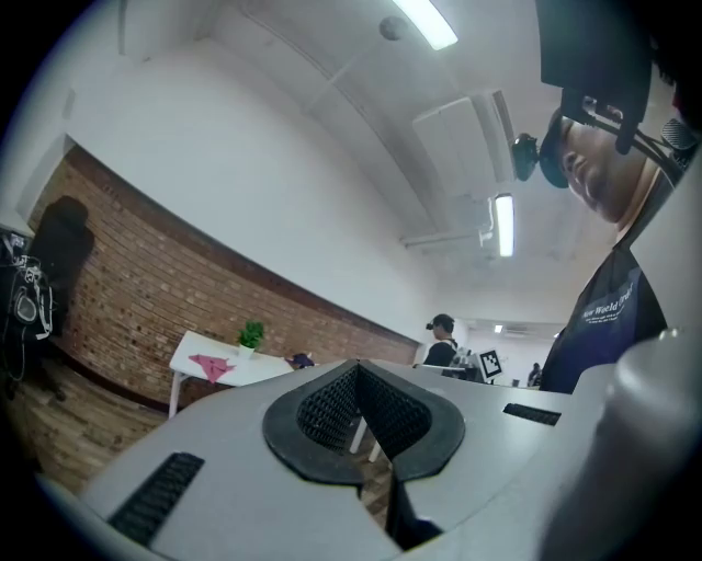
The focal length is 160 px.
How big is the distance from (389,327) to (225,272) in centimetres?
210.7

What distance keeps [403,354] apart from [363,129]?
139.67 inches

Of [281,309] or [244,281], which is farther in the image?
[281,309]

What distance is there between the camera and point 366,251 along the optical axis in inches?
79.01

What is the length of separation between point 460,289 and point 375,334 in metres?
2.42

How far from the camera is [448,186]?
143.9cm

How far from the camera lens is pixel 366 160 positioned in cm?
180.6

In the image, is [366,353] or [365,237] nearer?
[365,237]

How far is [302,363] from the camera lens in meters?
1.27

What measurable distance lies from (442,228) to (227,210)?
2.84 metres

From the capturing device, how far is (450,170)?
4.175ft

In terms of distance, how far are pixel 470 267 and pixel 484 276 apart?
398 millimetres

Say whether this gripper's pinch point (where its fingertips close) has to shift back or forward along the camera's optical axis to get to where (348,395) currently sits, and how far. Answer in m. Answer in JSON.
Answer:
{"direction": "back", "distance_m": 0.021}

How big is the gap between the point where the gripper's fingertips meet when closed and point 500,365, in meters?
0.36

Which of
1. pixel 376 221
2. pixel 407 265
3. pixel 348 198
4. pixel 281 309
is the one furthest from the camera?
pixel 407 265

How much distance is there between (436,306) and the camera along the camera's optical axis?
3613mm

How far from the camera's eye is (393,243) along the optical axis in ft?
7.91

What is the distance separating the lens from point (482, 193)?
132.6 centimetres

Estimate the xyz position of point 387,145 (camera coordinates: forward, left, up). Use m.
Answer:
(1.570, -0.382, 1.544)

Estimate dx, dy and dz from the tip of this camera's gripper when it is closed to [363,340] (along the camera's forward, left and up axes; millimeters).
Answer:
(2079, -120, -772)

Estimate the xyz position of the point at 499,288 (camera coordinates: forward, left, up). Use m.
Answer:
(2.873, -3.094, -0.186)

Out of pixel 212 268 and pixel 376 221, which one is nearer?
pixel 212 268

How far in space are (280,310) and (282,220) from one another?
0.80 m

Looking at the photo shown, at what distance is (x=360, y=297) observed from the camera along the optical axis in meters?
1.92

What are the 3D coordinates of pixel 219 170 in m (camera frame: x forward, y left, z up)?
(0.895, 0.995, 0.815)

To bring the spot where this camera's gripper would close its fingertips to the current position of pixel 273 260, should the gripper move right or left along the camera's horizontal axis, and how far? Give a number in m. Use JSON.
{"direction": "left", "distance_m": 0.652}

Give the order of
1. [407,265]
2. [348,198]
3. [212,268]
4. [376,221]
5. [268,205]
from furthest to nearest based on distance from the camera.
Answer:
1. [407,265]
2. [376,221]
3. [348,198]
4. [268,205]
5. [212,268]
